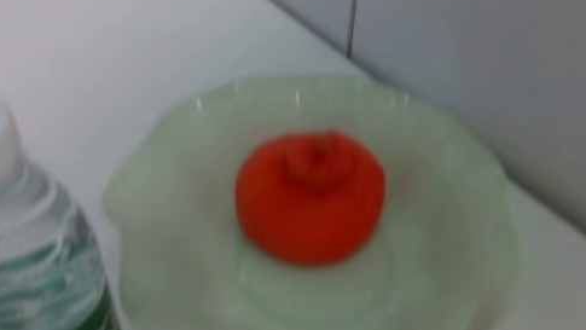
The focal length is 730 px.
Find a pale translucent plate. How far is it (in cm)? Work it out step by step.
Pixel: (284, 326)
Edge pixels: (121, 265), (503, 196)
Apparent span = sqrt((503 - 121)**2 + (265 - 196)**2) = 388 px
True span ~ 20.5 cm
Distance from the camera = focal length * true span / apparent span = 730 * 20.5 / 388 = 38.6 cm
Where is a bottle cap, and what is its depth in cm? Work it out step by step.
Pixel: (9, 139)
Edge pixels: (9, 110), (9, 179)
Apparent span = 179 - 110 = 69 px
True span ~ 2.4 cm
Distance from the camera = focal length * true span / apparent span = 730 * 2.4 / 69 = 25.4 cm
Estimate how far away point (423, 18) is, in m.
0.491
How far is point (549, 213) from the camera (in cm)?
48.5
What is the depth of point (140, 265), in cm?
36.4
